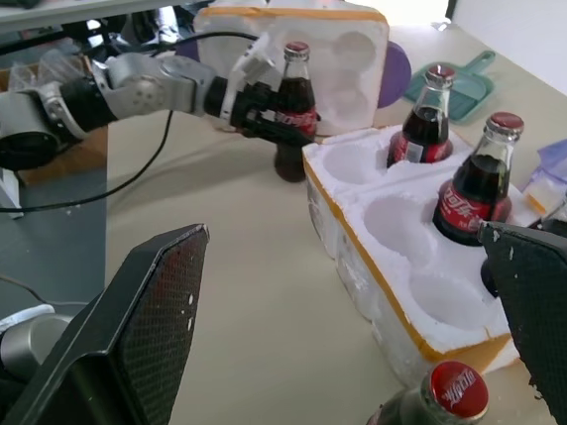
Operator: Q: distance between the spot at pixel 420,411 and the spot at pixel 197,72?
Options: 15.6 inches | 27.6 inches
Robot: 15.6 inches
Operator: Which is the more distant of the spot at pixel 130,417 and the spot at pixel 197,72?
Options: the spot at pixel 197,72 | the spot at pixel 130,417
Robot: the spot at pixel 197,72
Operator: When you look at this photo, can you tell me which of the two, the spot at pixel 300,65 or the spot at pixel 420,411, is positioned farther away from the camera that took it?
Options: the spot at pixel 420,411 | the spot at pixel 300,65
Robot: the spot at pixel 300,65
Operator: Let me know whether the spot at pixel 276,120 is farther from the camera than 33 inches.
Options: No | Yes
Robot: No
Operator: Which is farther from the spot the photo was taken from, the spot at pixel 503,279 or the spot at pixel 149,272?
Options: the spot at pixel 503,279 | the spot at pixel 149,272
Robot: the spot at pixel 503,279
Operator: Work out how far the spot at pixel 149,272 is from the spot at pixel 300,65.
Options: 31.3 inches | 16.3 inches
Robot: 16.3 inches
